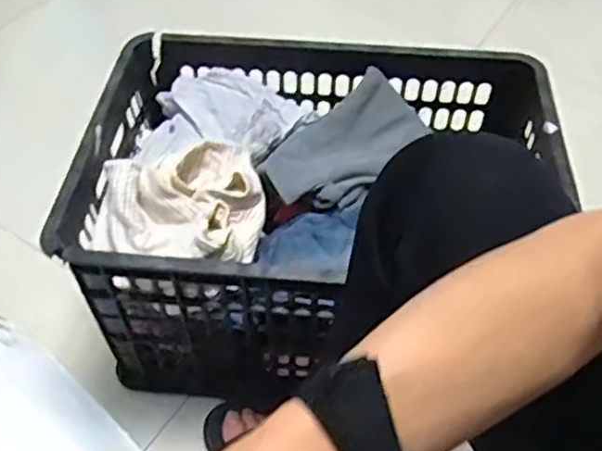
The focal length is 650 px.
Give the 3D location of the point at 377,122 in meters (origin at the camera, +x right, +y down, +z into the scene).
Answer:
(0.091, -0.121, 0.768)

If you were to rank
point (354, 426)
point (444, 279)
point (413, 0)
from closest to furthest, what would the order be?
point (354, 426), point (444, 279), point (413, 0)

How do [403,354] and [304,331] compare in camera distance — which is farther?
[304,331]

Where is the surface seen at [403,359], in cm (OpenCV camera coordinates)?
(4.4, 5.7, 27.5)

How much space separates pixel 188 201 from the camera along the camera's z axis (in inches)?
25.15

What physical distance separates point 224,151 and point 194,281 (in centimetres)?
16.8

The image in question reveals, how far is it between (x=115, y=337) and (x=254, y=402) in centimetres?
18.4

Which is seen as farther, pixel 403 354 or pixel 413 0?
pixel 413 0

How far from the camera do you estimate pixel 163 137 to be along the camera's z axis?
0.766 metres

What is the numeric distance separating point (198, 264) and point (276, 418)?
1.038 ft

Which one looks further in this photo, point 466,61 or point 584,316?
point 466,61

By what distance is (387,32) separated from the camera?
88.54 inches

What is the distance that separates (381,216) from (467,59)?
1.380ft

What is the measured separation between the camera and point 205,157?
688 millimetres

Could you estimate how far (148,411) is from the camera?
2.432ft

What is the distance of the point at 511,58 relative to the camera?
752mm

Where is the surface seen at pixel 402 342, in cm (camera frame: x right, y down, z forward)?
(4.3, 5.0, 27.9)

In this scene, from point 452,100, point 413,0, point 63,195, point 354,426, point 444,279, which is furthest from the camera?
point 413,0

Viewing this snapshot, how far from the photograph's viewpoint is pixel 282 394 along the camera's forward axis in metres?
0.755

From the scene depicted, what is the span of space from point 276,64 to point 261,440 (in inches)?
23.87

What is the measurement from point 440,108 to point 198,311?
1.328ft

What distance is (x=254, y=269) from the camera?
0.563m

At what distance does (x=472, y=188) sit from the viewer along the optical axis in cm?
38.3
